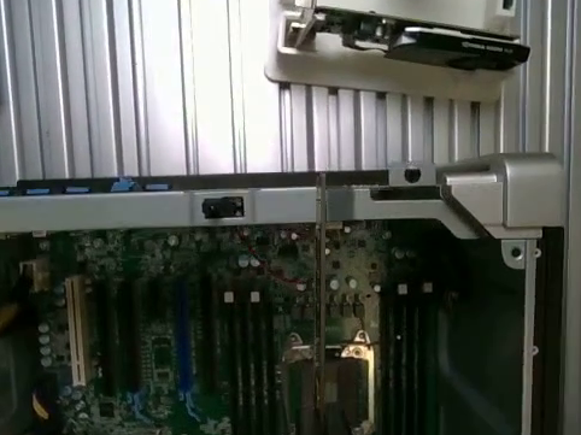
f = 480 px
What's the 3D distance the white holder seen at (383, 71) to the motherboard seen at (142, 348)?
302 mm
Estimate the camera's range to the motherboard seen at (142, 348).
380 mm
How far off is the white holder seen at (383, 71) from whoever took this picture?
398 mm
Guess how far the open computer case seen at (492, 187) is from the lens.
238 mm
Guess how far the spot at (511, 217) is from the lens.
236 mm
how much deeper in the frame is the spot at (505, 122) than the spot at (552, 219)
172 mm
